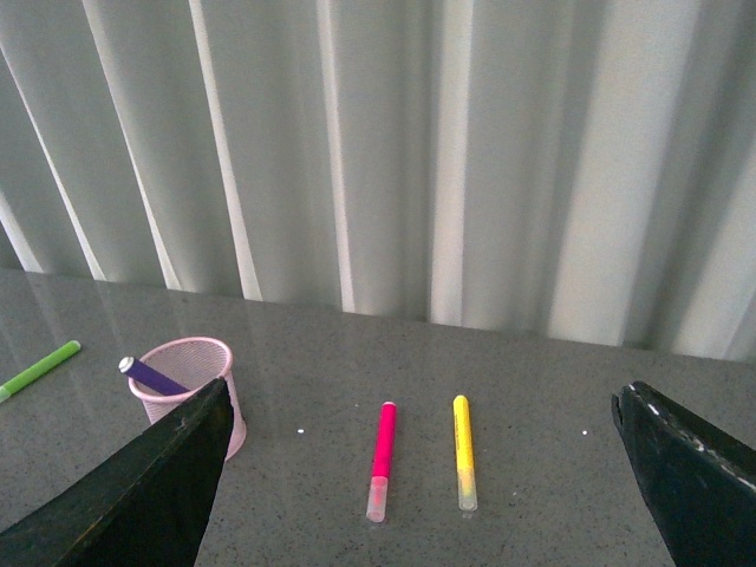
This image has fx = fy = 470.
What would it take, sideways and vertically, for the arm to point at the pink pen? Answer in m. left by 0.003; down by 0.289
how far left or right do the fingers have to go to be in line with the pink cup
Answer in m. left by 0.199
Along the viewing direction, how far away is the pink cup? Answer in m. 0.482
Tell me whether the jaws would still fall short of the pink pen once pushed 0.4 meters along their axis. no
